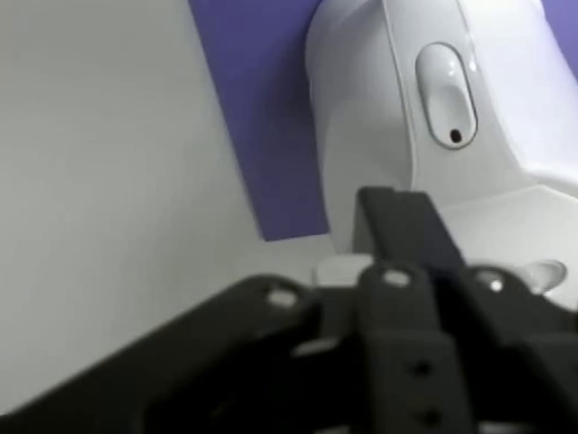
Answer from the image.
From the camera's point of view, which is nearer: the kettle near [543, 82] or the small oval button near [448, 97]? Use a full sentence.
Of the two, the kettle near [543, 82] and the small oval button near [448, 97], the one nearest the camera is the small oval button.
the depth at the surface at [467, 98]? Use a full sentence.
In camera coordinates, the surface at [467, 98] has a depth of 11 inches.
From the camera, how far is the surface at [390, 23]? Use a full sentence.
The distance between the lens and the surface at [390, 23] is 12 inches.
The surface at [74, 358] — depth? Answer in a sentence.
The distance between the camera and the surface at [74, 358] comes out to 27 inches.
